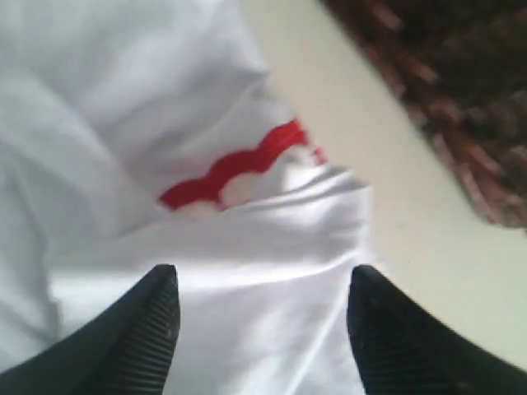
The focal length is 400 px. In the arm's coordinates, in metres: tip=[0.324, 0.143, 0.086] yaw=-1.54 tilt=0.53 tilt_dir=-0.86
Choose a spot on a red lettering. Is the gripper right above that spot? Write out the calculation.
Red lettering: pixel (238, 169)
Where the gripper would land: (191, 245)
Offset right in the image ~ 0.028 m
Offset up in the image ~ 0.037 m
Image right, in the arm's axes = (cos(yaw), sin(yaw)) = (cos(-1.54), sin(-1.54)) = (0.031, -1.000)
Image up, in the arm's axes = (-sin(yaw), cos(yaw)) = (1.000, 0.031)
Move = offset right * image right + offset up * image up = 0.028 * (0.031, -1.000) + 0.037 * (1.000, 0.031) = (0.038, -0.027) m
Goal = tip + move = (0.324, 0.143) + (0.038, -0.027) = (0.362, 0.116) m
Length of the move = sqrt(0.038**2 + (-0.027)**2) = 0.047 m
Lined up (within 0.02 m)? 0.047 >= 0.02, so no
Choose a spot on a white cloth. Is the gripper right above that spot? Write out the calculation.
White cloth: pixel (264, 313)
Where the gripper would land: (191, 245)
Offset right in the image ~ 0.042 m
Offset up in the image ~ -0.039 m
Image right, in the arm's axes = (cos(yaw), sin(yaw)) = (cos(-1.54), sin(-1.54)) = (0.031, -1.000)
Image up, in the arm's axes = (-sin(yaw), cos(yaw)) = (1.000, 0.031)
Move = offset right * image right + offset up * image up = 0.042 * (0.031, -1.000) + (-0.039) * (1.000, 0.031) = (-0.038, -0.043) m
Goal = tip + move = (0.324, 0.143) + (-0.038, -0.043) = (0.286, 0.100) m
Length of the move = sqrt((-0.038)**2 + (-0.043)**2) = 0.057 m
Lined up (within 0.02 m)? 0.057 >= 0.02, so no
